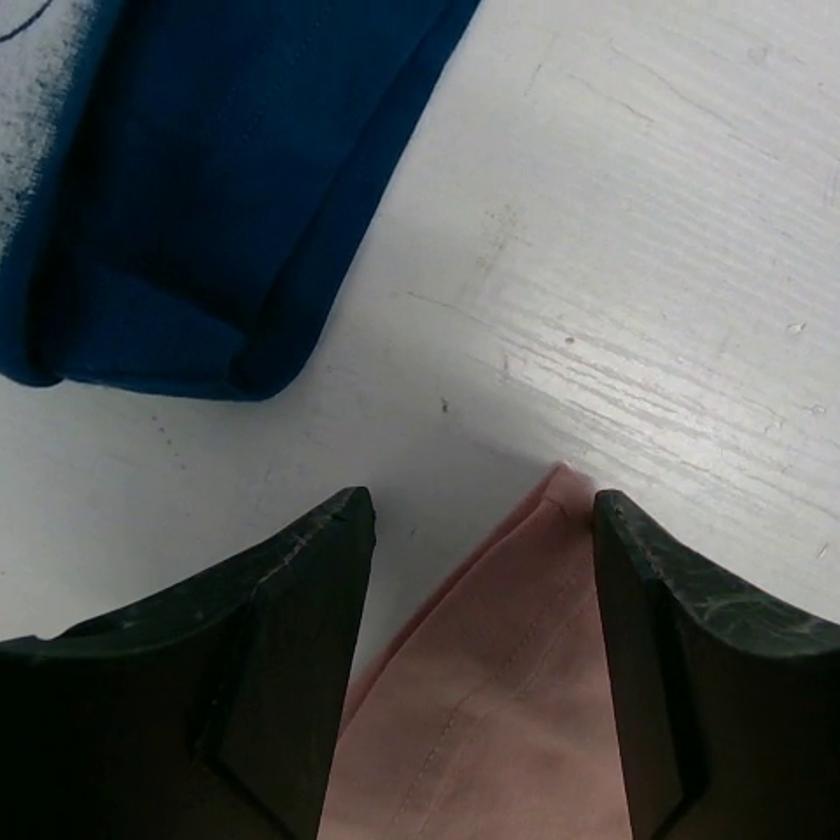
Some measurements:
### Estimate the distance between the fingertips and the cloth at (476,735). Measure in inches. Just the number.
2.2

